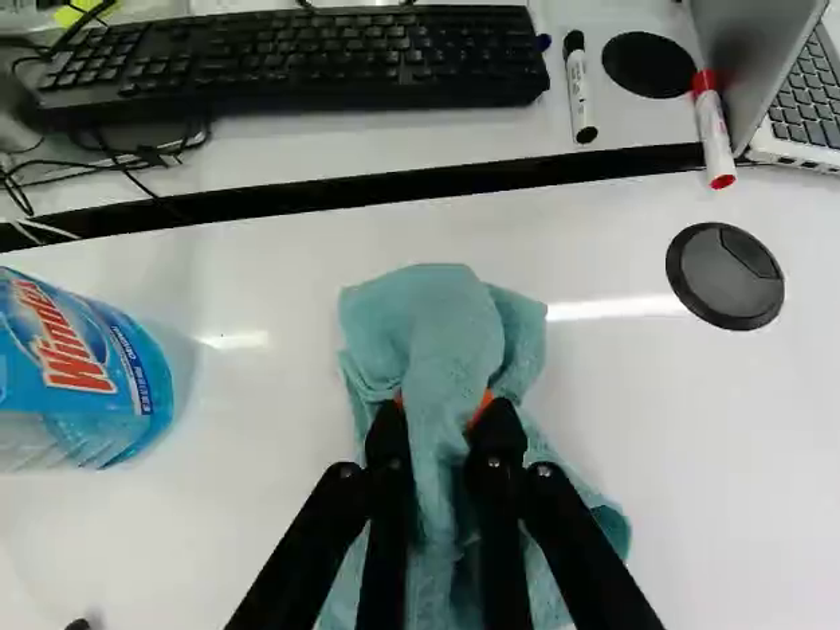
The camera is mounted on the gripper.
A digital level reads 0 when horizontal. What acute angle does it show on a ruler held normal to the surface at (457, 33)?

85 degrees.

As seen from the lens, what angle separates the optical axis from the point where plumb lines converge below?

20 degrees.

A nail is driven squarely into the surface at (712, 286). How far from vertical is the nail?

1 degree.

